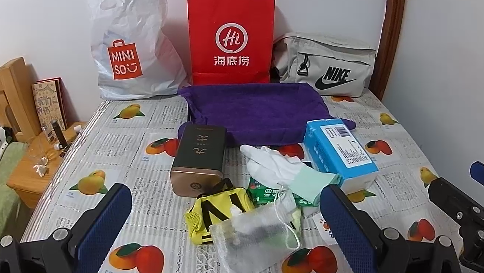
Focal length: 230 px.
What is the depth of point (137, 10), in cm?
44.9
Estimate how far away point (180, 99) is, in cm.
60.5
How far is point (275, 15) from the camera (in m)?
0.655
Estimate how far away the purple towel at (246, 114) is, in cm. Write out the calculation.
Real span ≈ 33.2 cm
Endpoints: (192, 116), (329, 113)
Span in the image = √((329 − 192)² + (116 − 113)²) = 137 px
Depth = focal length × real span / span in the image = 230 × 33.2 / 137 = 55.7 cm
